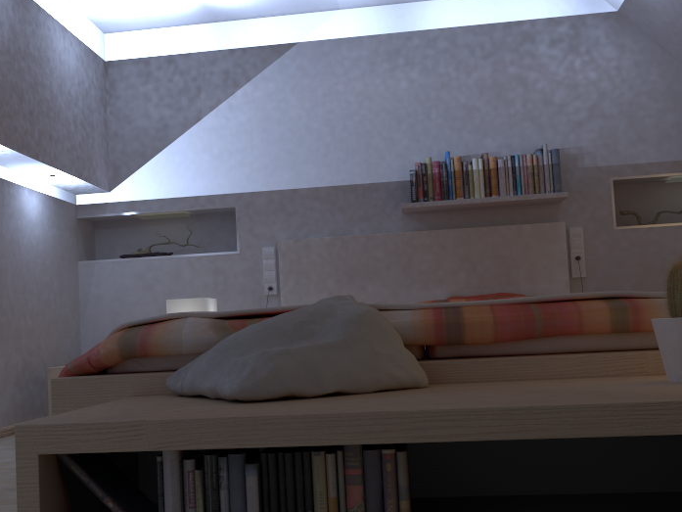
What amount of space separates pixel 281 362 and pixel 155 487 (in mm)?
498

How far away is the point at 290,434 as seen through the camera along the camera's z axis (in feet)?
4.83

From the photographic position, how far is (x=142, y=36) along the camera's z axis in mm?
5410

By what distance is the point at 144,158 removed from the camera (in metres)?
5.34

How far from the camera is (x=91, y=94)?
5.14 metres

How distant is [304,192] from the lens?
524 centimetres

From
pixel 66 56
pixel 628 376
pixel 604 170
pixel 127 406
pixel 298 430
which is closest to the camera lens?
pixel 298 430

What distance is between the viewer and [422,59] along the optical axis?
5240 millimetres

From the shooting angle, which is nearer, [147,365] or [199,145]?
[147,365]

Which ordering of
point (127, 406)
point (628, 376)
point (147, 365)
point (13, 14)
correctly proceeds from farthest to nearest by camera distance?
point (13, 14)
point (147, 365)
point (628, 376)
point (127, 406)

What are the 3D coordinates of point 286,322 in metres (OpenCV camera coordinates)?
(-0.13, 0.16, 2.03)

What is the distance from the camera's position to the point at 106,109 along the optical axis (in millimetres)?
5376

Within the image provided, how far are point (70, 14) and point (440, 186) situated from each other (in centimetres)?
232

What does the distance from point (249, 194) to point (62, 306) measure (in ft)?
4.26

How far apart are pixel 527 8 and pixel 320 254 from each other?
1891 millimetres

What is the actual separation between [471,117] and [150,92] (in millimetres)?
1973

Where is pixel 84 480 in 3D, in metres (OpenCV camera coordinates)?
(-0.48, 0.42, 1.58)

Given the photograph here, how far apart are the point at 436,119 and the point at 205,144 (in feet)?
4.61

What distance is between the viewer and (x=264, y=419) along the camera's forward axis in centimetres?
148

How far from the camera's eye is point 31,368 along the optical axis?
4.57 metres

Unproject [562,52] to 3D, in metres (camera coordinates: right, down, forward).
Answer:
(1.28, -1.18, 5.17)

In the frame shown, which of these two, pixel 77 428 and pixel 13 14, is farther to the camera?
pixel 13 14
